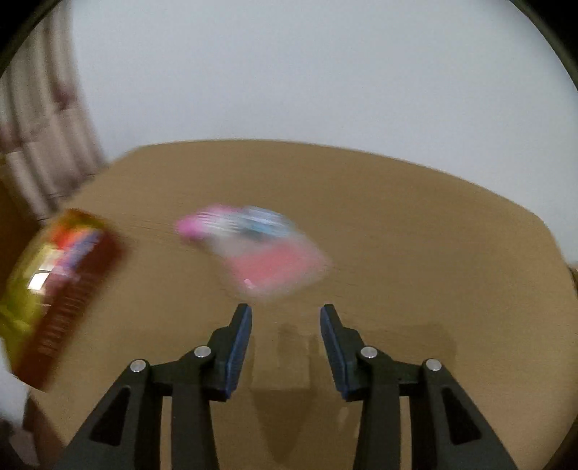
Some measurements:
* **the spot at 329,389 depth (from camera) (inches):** 5
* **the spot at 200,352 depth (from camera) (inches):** 3
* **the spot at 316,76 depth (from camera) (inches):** 12
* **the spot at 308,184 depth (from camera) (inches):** 11
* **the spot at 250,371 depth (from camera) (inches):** 5
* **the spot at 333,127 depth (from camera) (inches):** 15
